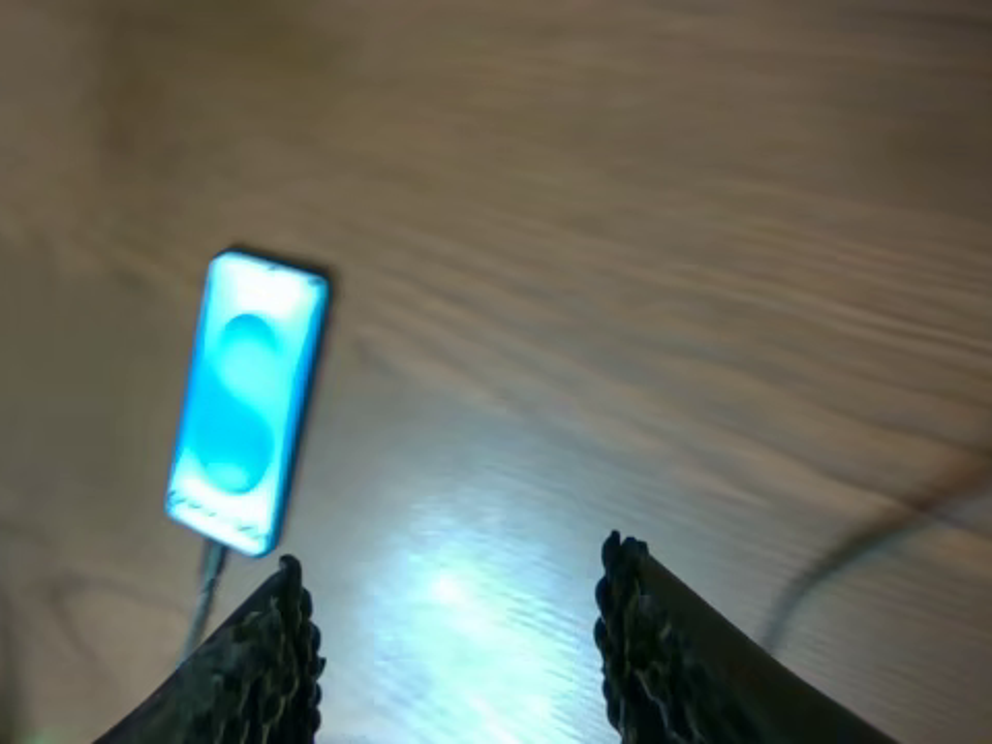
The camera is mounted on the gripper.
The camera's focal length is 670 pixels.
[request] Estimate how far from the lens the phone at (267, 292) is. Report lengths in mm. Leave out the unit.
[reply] 355
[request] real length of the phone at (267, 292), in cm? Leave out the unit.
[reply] 16.0
